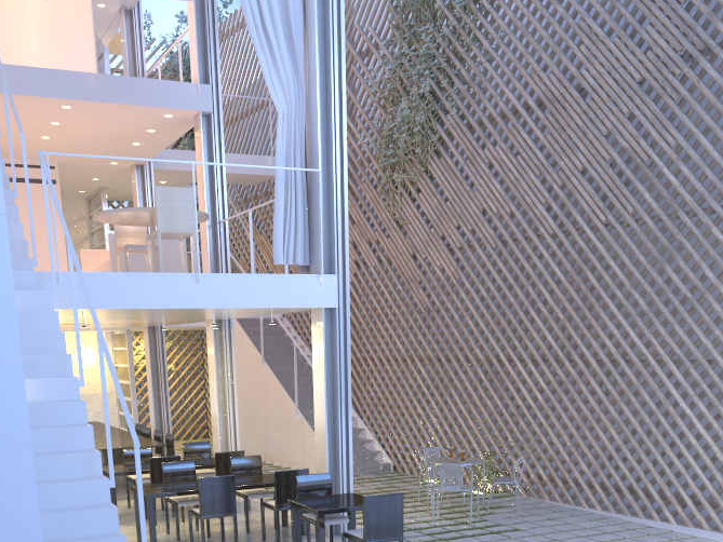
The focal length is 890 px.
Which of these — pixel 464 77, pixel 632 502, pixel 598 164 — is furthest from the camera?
pixel 464 77

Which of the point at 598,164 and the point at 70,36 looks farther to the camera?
the point at 70,36

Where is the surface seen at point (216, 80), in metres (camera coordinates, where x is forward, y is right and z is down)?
(6.68, -0.97, -1.19)

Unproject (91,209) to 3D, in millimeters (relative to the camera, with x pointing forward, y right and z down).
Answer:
(9831, -2784, -580)

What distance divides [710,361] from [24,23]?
5456mm

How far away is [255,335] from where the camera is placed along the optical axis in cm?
851

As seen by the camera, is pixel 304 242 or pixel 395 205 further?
pixel 395 205

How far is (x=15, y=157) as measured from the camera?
782 cm

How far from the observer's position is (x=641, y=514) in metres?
5.19

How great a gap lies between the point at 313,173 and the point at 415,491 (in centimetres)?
247

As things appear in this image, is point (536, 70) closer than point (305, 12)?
No

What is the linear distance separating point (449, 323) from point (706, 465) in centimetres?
235

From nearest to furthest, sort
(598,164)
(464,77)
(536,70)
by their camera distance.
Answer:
(598,164), (536,70), (464,77)

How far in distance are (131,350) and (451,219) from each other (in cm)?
398

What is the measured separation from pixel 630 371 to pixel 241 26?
5.88 metres

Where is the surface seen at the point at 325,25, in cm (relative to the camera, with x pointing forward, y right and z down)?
(501, -18, -112)

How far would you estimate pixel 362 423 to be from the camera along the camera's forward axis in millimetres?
7663

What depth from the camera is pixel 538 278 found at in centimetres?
609

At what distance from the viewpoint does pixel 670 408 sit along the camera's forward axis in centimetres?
511

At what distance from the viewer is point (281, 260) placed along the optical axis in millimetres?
4845

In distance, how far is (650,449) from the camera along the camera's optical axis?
17.0ft

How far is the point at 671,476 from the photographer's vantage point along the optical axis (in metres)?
5.05

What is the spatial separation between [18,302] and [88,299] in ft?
2.49
